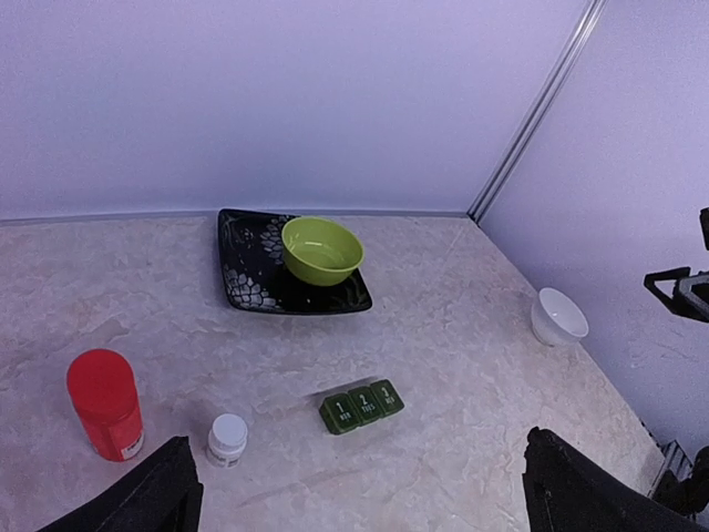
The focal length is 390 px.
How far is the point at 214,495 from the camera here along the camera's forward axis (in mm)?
286

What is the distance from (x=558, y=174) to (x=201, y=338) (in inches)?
31.22

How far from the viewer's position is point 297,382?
0.41m

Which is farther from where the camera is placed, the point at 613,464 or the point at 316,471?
the point at 613,464

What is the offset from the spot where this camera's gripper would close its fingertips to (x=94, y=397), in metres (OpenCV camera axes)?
(-0.176, 0.037, 0.118)

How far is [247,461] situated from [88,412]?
0.537 feet

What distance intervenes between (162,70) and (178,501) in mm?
484

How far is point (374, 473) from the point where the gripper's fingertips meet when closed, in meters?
0.31

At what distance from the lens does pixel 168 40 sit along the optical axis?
381mm

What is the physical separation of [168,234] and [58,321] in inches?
8.11

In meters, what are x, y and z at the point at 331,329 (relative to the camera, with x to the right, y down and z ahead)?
(-0.031, 0.079, 0.489)

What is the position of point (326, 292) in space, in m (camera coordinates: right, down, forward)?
(-0.040, 0.034, 0.520)

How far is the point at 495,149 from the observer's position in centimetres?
83.4

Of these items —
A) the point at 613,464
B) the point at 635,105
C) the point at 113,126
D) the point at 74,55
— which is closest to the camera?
the point at 74,55

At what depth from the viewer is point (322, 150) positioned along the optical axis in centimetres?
62.1

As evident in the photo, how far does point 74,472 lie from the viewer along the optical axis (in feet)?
0.80

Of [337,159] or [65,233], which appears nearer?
[65,233]

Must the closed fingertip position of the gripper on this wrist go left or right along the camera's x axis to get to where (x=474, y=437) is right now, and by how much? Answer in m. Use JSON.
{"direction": "right", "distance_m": 0.146}

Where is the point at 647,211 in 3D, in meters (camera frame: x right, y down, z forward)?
(0.583, -0.111, 0.627)

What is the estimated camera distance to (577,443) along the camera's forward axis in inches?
19.08

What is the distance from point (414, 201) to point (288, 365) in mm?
519

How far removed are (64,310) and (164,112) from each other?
279 millimetres

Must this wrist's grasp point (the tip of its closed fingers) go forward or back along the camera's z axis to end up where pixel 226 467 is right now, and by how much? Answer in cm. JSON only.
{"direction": "forward", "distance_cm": 21.4}

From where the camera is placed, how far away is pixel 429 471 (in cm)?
38.2

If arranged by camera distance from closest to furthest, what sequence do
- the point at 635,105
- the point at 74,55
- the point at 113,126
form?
1. the point at 74,55
2. the point at 113,126
3. the point at 635,105

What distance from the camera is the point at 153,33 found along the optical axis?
36.4 centimetres

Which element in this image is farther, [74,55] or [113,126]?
[113,126]
